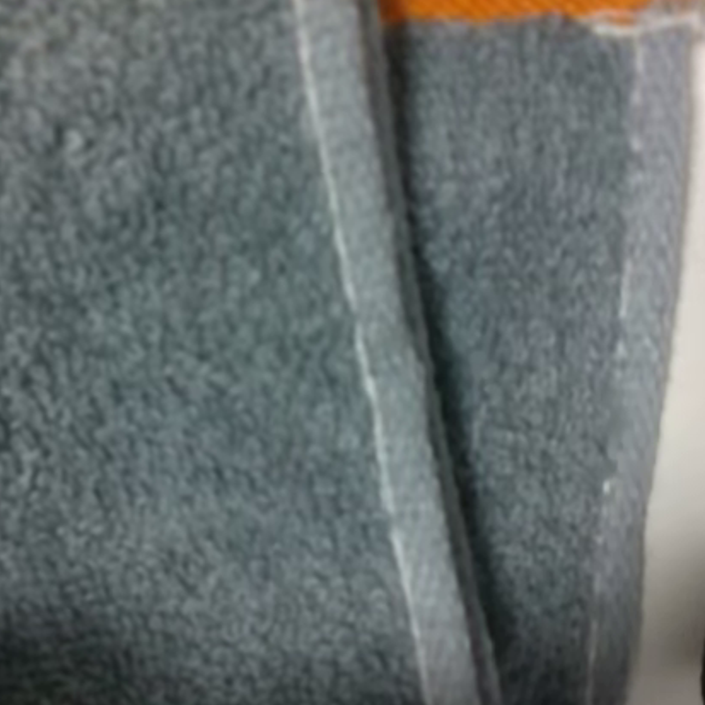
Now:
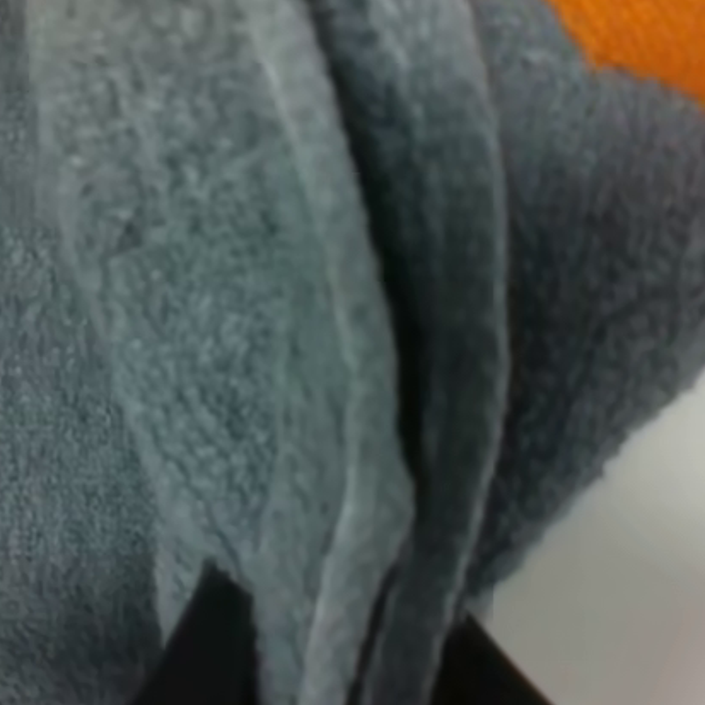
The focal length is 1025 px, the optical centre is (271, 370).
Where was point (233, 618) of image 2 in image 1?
on the gripper
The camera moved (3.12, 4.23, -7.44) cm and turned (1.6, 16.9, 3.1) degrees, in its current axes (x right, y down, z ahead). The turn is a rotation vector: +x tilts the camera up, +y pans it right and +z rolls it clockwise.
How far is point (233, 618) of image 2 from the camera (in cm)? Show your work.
Same point in image 1: it moves with the camera, so can't triangulate
Estimated depth ≈ 10.0 cm
